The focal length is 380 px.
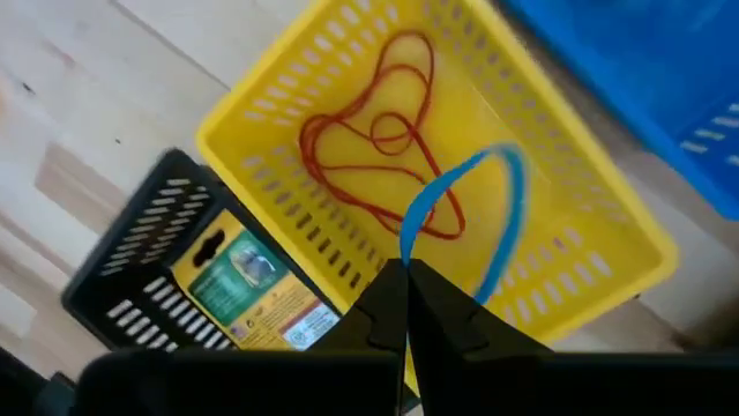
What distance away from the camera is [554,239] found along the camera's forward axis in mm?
181

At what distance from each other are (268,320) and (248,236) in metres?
0.052

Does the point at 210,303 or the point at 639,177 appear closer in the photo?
the point at 639,177

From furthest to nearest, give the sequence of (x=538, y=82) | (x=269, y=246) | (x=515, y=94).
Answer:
(x=269, y=246)
(x=515, y=94)
(x=538, y=82)

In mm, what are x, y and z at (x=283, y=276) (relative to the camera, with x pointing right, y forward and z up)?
(-47, 205, -37)

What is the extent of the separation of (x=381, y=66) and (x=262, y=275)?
0.126 m

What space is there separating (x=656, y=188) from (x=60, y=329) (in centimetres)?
38.6

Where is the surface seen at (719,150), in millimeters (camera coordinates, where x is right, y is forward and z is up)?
(135, 144, 23)

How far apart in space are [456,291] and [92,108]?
0.787 feet

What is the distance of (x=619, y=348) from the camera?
205 mm

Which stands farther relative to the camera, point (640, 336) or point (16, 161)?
point (16, 161)

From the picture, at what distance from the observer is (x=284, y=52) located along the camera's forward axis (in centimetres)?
13.4

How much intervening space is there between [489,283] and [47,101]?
0.902 ft

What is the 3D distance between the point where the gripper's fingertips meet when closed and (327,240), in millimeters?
72

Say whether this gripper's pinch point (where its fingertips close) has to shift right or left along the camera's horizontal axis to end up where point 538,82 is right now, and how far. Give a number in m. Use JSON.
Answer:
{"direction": "right", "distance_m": 0.045}

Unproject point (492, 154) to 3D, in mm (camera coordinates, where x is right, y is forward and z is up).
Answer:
(60, 183, 27)

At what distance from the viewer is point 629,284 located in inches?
5.21

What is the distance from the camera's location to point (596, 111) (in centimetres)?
17.4

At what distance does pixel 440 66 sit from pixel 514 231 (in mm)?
89

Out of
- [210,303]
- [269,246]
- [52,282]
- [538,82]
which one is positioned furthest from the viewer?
[52,282]

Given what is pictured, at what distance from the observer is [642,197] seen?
0.596ft

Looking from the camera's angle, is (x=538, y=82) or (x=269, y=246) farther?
(x=269, y=246)

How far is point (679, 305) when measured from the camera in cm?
19.3

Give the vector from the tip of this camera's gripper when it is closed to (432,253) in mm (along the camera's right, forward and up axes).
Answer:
(23, 91, -5)

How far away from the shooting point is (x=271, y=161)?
177 mm

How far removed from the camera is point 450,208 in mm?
193

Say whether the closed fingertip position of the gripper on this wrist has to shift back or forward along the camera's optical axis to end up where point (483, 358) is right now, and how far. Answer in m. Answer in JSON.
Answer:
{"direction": "back", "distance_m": 0.055}
